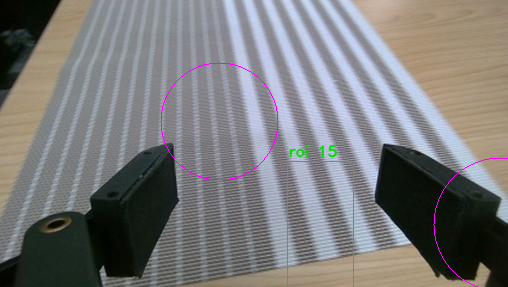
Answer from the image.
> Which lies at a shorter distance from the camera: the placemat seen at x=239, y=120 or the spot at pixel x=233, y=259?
spot at pixel x=233, y=259
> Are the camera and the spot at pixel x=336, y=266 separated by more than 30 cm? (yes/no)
No.
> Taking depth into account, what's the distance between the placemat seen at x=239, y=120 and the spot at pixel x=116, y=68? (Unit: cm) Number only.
12.4
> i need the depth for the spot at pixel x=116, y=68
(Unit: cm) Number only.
22.5
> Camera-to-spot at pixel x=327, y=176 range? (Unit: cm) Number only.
16.8
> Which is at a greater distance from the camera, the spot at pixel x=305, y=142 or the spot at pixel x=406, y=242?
spot at pixel x=305, y=142
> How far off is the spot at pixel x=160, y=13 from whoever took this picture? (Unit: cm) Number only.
28.1
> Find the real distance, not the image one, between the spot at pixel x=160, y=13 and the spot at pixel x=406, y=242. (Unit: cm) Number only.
30.3
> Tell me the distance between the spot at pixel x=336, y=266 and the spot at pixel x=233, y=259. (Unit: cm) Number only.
5.5
